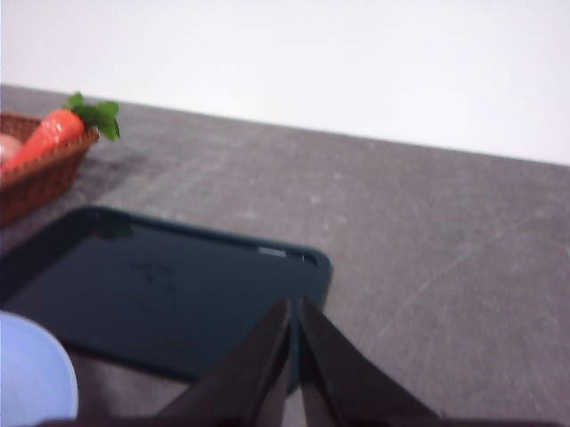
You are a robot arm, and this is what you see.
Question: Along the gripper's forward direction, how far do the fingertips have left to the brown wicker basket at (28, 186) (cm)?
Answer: 26.7

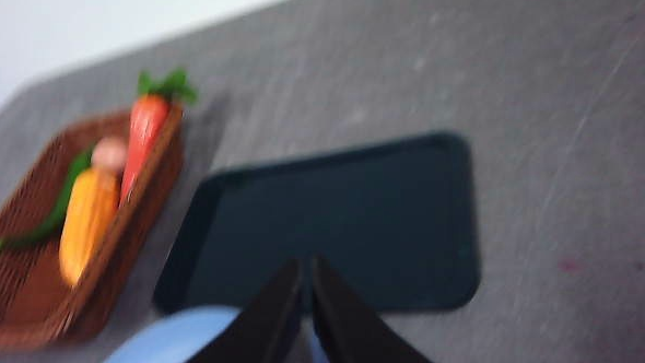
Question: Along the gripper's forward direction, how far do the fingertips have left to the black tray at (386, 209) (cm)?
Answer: 24.2

